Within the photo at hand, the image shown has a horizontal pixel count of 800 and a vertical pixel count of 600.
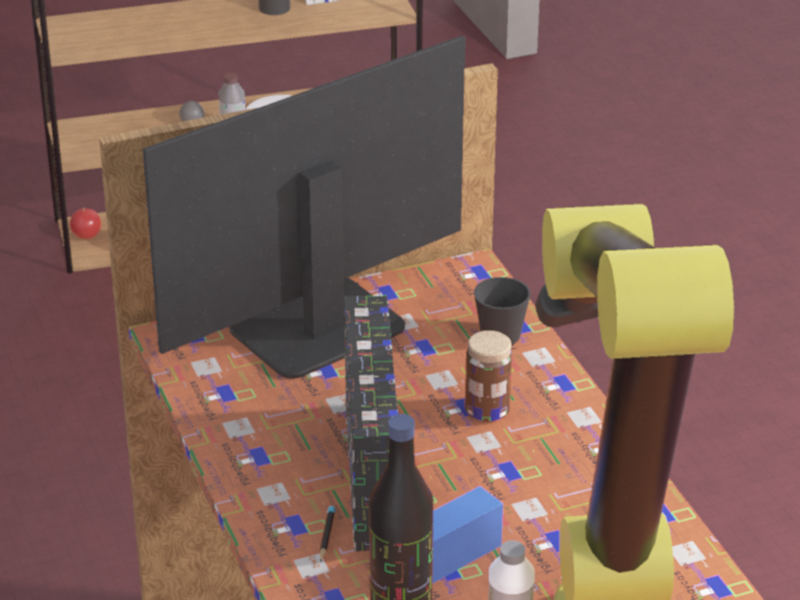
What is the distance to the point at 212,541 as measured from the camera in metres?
3.359

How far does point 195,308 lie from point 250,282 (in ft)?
0.300

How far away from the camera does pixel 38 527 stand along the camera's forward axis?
3.956 m

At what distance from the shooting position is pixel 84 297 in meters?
4.590

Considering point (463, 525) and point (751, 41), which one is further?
point (751, 41)

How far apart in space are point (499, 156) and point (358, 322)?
240.8 centimetres

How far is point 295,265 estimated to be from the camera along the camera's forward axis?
2.949 m

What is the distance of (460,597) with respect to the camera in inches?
101.30

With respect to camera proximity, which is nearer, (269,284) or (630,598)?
(630,598)

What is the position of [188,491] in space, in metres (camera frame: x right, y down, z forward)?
(-0.334, 0.303, 3.284)

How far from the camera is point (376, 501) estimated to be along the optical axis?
95.29 inches

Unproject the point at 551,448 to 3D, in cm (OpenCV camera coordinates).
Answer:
(20.5, 20.1, 281.5)

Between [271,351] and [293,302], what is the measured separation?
126 millimetres

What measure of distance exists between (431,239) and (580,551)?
0.798 m

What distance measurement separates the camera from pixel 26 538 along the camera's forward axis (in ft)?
12.893

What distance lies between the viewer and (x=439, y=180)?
3.050 metres
